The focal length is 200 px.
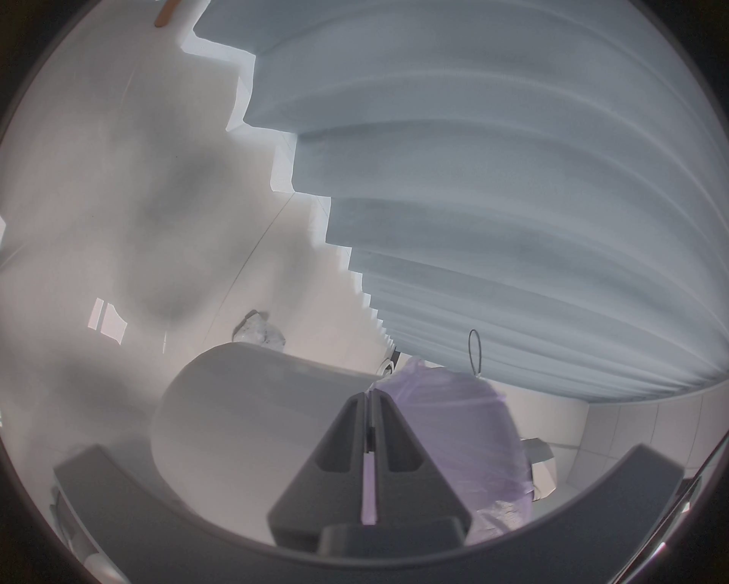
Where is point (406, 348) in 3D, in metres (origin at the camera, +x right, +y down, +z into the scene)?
(0.440, 0.609, 2.043)

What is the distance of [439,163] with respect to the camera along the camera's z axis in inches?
10.46

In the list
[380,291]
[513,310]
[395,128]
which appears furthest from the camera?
[380,291]

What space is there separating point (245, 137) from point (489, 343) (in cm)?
123.7

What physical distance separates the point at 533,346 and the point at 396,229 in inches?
32.66

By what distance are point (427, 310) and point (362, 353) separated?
24.42 inches

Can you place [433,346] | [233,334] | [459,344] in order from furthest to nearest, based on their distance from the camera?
[433,346], [459,344], [233,334]

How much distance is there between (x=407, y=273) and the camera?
0.664 m

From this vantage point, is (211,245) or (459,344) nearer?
(211,245)

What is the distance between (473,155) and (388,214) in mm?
265

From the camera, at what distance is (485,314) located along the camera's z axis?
679 millimetres

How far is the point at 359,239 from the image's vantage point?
1.747ft

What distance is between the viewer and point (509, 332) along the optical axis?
0.711 meters

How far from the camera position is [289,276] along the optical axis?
53.2 centimetres

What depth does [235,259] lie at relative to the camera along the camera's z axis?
0.366 meters

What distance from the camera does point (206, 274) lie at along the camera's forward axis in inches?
12.29

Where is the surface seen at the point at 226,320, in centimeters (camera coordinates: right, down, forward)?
(-30.4, 6.3, 37.3)

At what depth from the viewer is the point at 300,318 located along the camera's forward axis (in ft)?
2.023

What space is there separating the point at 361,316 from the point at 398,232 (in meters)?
0.698

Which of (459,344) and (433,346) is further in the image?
(433,346)

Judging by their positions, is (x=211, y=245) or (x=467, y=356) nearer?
(x=211, y=245)

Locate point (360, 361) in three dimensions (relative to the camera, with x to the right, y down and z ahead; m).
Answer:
(-0.029, 0.479, 1.323)

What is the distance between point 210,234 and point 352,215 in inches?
13.88
